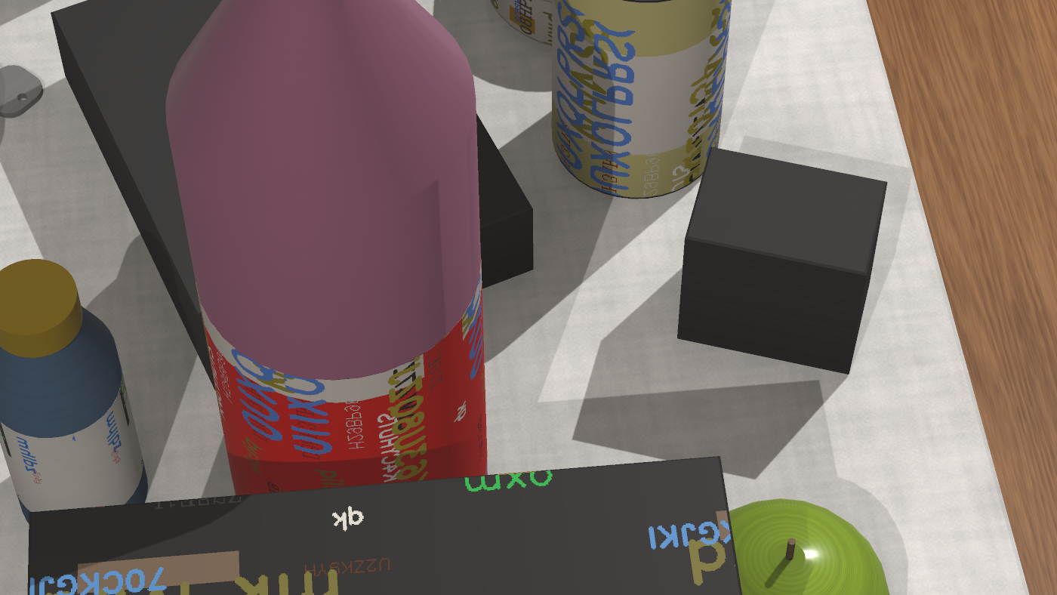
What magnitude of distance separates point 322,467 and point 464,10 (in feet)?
1.000

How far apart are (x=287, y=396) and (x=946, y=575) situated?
262 mm

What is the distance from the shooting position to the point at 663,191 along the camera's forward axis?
1.002 metres

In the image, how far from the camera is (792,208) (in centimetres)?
92.5

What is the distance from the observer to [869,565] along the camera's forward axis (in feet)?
2.790

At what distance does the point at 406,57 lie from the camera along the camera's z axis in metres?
0.706

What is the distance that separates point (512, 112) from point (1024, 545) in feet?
2.776

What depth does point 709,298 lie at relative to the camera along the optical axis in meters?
0.944

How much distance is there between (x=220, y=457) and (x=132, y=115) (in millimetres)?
139

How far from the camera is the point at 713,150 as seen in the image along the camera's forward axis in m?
0.940

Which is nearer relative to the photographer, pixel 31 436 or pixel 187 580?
pixel 187 580

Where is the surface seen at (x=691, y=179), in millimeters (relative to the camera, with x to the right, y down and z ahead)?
(63, -46, 1005)

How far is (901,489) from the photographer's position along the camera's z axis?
93.2 cm

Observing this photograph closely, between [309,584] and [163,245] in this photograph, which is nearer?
[309,584]

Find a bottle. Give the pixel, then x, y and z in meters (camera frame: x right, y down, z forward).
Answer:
(63, 397), at (-0.152, 0.033, 0.849)

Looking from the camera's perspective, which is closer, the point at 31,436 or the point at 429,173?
the point at 429,173

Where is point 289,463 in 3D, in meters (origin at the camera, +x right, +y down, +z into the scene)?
(-0.075, 0.052, 0.819)

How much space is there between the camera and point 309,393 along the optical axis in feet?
2.564
